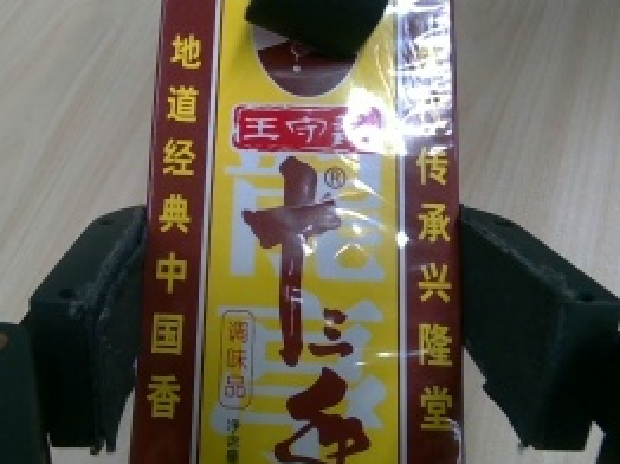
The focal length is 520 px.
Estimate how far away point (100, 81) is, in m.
0.227
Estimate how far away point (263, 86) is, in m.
0.089
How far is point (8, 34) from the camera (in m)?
0.254
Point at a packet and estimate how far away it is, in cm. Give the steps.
Pixel: (299, 387)
Edges: (150, 210), (457, 210)
Span in pixels = 457 − 150 = 307 px
Actual span ≈ 5.1 cm
Depth = focal length × actual span / span in pixels = 520 × 5.1 / 307 = 8.6 cm
